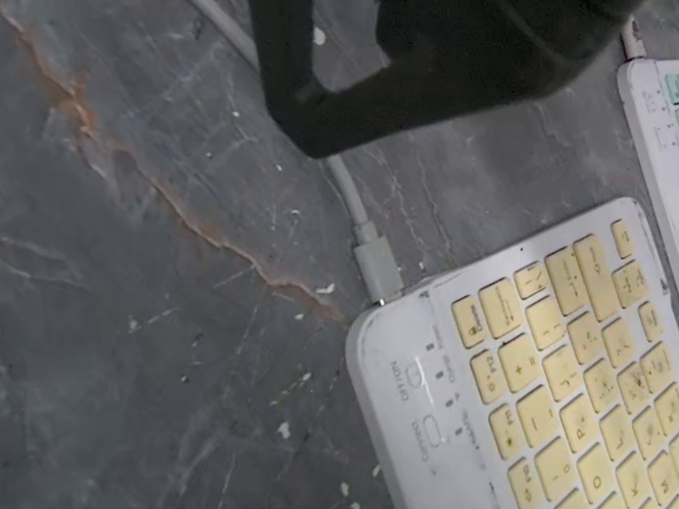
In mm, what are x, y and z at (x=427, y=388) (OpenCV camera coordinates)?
(25, 35, 180)

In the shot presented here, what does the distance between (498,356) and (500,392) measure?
0.035 feet

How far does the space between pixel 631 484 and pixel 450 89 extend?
185mm

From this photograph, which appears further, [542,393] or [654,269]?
[654,269]

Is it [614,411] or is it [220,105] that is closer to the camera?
[220,105]

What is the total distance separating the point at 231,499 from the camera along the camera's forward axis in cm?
15.7

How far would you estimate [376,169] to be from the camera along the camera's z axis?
0.19m

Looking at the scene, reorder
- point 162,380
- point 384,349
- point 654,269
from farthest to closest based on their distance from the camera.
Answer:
point 654,269, point 384,349, point 162,380

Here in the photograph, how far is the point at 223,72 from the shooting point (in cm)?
17.6

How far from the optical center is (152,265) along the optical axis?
15.9 centimetres

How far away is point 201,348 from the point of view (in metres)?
0.16

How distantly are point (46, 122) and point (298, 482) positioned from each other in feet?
0.31

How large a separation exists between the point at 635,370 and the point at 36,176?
197 millimetres

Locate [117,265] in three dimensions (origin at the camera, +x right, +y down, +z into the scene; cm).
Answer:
(-4.5, 0.2, 15.6)

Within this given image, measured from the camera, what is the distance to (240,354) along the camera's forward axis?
0.16m

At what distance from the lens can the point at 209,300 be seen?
0.536ft

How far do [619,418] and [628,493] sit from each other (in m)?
0.02

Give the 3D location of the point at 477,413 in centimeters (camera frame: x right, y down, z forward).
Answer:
(4.1, 4.4, 18.8)

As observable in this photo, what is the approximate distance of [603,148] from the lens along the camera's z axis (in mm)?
252

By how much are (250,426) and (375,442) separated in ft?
0.11

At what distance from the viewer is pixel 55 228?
5.96 inches

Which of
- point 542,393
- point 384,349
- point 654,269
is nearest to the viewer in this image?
point 384,349

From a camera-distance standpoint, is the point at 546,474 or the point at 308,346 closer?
the point at 308,346
